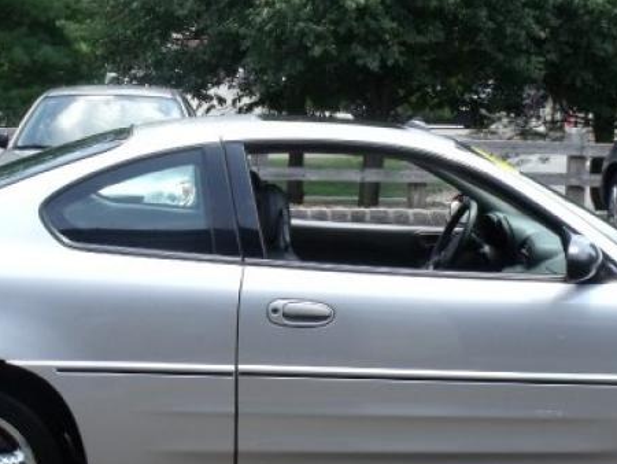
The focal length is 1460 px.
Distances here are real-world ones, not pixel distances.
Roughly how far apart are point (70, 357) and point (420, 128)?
5.73 feet

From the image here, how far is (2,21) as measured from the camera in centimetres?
2364

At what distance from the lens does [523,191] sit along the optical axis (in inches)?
207

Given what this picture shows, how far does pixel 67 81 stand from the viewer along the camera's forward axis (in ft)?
77.2

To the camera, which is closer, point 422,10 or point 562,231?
point 562,231

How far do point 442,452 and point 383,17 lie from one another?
12.7 metres

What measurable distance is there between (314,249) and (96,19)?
653 inches

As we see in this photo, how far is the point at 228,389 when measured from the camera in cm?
494

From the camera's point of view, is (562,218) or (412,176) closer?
(562,218)

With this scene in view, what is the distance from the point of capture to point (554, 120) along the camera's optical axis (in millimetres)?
22879

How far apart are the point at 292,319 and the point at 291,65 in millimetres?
12972

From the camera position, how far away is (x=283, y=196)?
217 inches

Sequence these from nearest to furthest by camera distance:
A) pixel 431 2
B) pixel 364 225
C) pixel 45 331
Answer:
pixel 45 331
pixel 364 225
pixel 431 2

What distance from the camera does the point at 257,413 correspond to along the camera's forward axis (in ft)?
16.3

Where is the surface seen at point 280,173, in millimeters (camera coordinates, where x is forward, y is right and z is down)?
(5723, -109, -226)

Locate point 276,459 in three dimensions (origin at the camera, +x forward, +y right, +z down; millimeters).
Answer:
(5024, -111, 783)

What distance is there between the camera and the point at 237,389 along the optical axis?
16.2 feet

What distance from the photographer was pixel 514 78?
760 inches

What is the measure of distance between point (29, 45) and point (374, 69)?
25.6ft

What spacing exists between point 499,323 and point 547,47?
48.4ft

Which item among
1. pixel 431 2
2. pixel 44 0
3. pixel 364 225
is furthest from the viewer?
pixel 44 0

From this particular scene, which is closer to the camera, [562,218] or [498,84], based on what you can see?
[562,218]

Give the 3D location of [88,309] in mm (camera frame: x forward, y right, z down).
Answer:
(4932, -740, 261)
